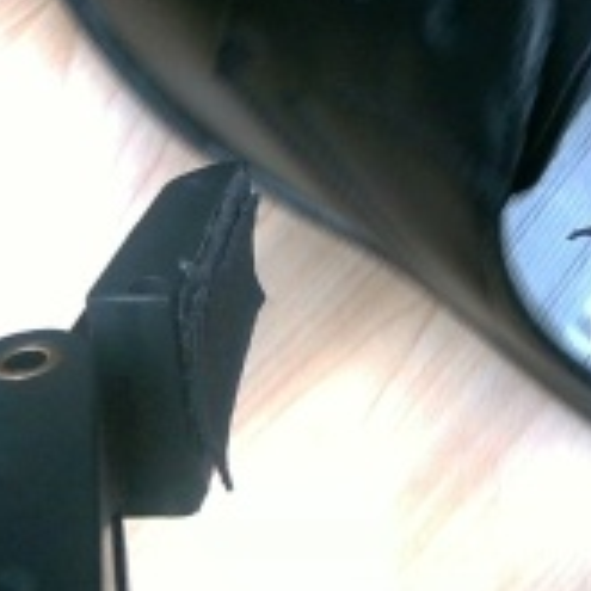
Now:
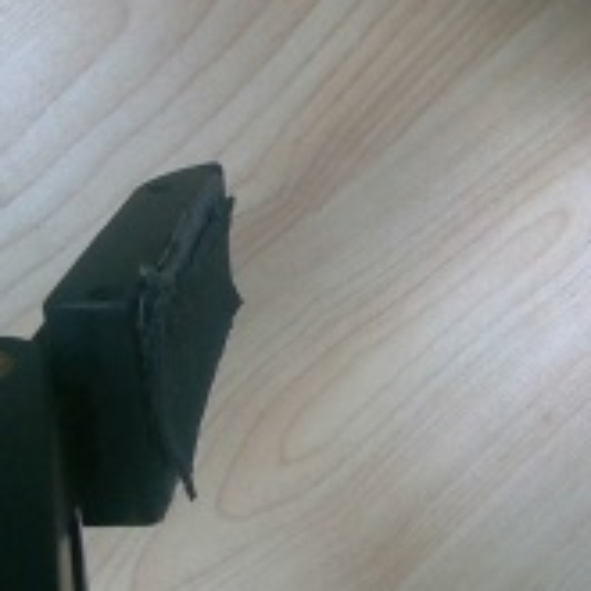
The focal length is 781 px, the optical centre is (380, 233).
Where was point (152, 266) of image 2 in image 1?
on the gripper
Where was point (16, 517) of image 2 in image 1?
on the gripper
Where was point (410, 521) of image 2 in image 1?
out of view
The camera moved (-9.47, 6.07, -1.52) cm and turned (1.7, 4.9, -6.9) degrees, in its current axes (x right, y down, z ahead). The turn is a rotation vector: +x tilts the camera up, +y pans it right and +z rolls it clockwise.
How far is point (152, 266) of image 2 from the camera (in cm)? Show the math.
In image 1: it moves with the camera, so can't triangulate
Depth ≈ 8.2 cm
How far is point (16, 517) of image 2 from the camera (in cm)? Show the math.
In image 1: it moves with the camera, so can't triangulate
Depth ≈ 5.7 cm
